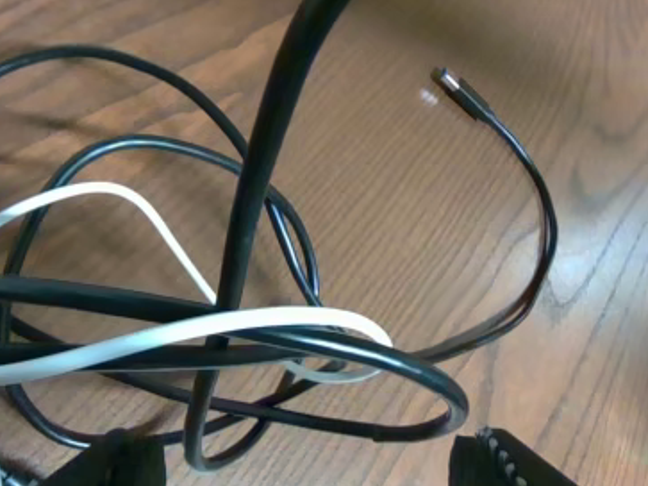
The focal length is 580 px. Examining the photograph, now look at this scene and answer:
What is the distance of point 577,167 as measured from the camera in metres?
0.419

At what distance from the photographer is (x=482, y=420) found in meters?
0.296

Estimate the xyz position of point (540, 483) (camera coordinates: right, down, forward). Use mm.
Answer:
(28, 32, 76)

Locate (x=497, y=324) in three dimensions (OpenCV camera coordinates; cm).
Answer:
(9.6, 4.5, 32.4)

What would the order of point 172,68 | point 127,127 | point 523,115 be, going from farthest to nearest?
point 523,115 → point 172,68 → point 127,127

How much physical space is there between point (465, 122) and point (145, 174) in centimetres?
21.0

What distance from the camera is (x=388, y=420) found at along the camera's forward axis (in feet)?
0.870

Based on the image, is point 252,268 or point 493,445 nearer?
point 493,445

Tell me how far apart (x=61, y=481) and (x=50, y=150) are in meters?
0.178

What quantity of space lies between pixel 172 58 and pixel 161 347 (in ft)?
0.669

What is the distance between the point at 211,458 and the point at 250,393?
0.032 meters

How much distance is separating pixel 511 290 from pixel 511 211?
5.3cm

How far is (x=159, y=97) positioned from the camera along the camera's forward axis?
0.255m

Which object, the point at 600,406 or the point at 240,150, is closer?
the point at 240,150

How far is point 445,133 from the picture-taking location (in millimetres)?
352

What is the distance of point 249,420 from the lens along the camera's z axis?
0.230 metres

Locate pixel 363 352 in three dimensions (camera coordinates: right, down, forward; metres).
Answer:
(0.007, 0.019, 0.102)

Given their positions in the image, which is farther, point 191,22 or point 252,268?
point 191,22

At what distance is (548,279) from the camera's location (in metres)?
0.361

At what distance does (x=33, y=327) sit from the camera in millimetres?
197

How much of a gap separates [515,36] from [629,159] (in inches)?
5.41

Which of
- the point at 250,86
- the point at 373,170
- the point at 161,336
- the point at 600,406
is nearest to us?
the point at 161,336

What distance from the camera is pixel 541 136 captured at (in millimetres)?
407
